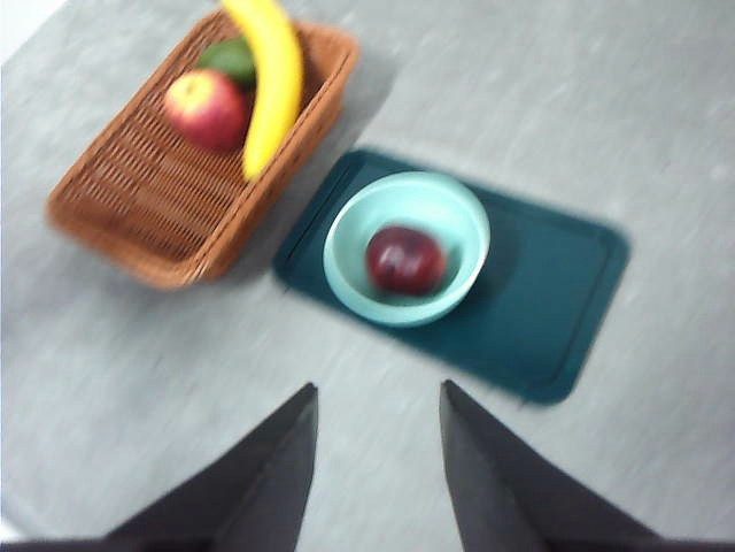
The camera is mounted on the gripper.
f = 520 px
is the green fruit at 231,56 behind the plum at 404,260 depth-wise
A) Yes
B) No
A

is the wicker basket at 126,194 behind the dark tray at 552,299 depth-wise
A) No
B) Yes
B

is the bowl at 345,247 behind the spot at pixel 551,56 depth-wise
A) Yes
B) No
B

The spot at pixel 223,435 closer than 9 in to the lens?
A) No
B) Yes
A

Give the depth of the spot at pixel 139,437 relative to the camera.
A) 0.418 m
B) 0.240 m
A

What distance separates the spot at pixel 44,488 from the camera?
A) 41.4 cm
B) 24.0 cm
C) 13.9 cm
A

